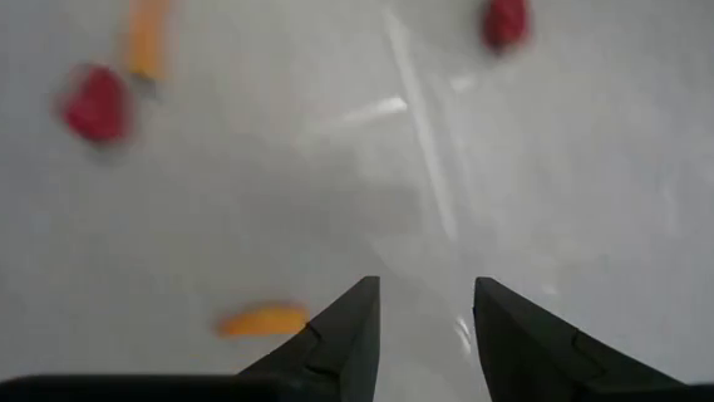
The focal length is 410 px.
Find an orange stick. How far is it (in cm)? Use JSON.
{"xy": [262, 322], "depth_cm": 23.4}
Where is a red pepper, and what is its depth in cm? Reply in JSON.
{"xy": [97, 103], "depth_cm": 20.1}
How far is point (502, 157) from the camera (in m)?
0.254
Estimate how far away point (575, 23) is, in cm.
24.9
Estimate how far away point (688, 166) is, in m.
0.274
